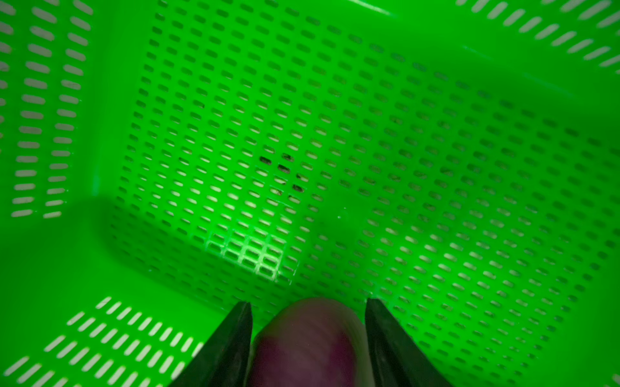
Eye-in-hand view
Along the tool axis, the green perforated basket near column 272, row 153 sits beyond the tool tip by 6.0 centimeters.
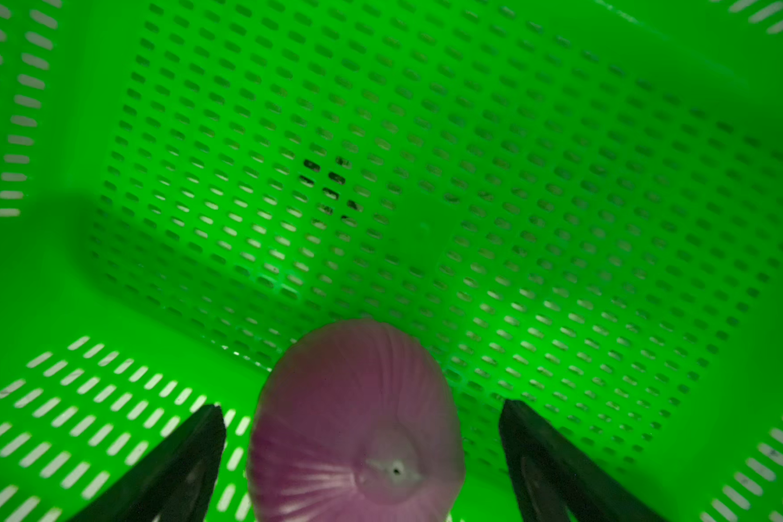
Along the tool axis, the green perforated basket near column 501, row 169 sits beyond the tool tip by 6.3 centimeters.
